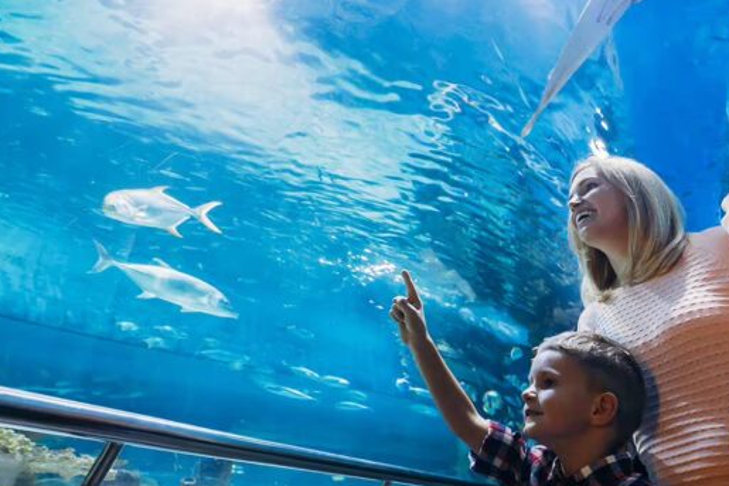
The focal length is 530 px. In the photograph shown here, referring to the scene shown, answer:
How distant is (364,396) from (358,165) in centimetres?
2774

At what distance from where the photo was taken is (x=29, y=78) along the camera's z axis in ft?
40.2

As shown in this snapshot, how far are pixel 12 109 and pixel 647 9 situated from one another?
48.9 feet

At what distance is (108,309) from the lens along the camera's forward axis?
1292 inches

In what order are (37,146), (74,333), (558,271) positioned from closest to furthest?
(558,271)
(37,146)
(74,333)

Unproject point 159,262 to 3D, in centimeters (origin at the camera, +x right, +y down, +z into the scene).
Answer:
(-934, 79, 2470)

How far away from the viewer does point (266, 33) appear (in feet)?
25.9

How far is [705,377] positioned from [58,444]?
35.0 feet

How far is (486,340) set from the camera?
14689 millimetres

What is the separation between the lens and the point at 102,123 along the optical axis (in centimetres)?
1332

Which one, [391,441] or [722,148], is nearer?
[722,148]

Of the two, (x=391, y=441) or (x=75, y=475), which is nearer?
(x=75, y=475)

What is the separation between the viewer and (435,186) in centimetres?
1076

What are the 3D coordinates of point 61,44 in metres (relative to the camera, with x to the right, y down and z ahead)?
(-5.93, -3.93, 10.37)

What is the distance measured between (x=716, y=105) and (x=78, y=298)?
107 feet

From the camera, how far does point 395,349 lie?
24481 mm

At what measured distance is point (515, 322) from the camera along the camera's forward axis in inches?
544

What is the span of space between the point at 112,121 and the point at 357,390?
85.5ft

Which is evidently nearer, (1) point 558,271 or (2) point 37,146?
(1) point 558,271

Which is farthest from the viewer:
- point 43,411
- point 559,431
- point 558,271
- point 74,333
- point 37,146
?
point 74,333

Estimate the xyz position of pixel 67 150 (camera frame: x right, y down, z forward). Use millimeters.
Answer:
(-8614, -2746, 15556)

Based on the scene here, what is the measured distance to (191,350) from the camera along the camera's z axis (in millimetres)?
36695

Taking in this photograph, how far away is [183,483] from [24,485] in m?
0.89
